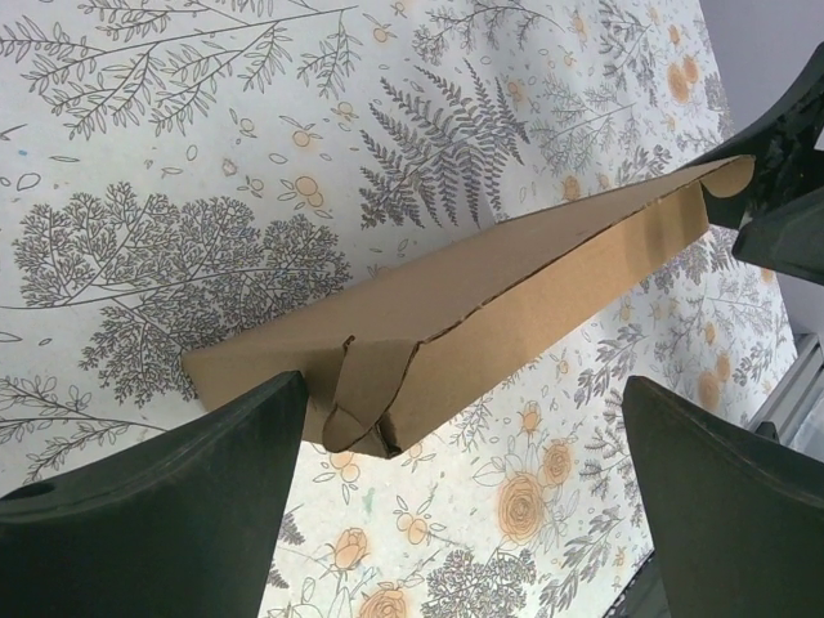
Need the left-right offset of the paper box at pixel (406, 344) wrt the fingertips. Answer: 1.5 cm left.
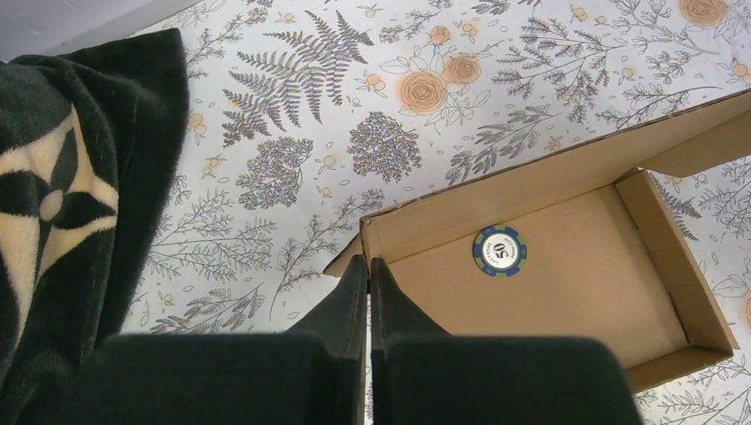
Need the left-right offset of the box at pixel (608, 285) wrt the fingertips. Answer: 17.5 cm right.
